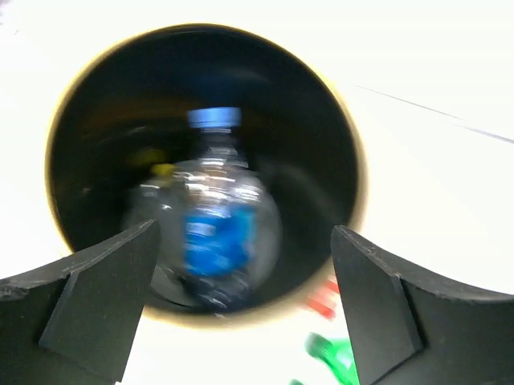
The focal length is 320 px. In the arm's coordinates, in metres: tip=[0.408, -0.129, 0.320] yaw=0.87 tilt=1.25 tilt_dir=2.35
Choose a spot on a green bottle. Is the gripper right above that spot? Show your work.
Green bottle: pixel (336, 353)
Going straight down, the gripper lands at: (198, 284)
Gap right in the image ≈ 0.184 m
Gap up in the image ≈ -0.087 m
Image right, in the arm's axes = (cos(yaw), sin(yaw)) = (cos(0.87), sin(0.87)) = (0.645, 0.764)
Image up, in the arm's axes = (-sin(yaw), cos(yaw)) = (-0.764, 0.645)
Move = gap right · image right + gap up · image up = 0.184 · (0.645, 0.764) + (-0.087) · (-0.764, 0.645) = (0.185, 0.084) m
Target = tip + move = (0.408, -0.129) + (0.185, 0.084) = (0.593, -0.045) m
Distance to move = √(0.185² + 0.084²) = 0.203 m
Lined up (within 0.02 m)? 0.203 ≥ 0.02, so no
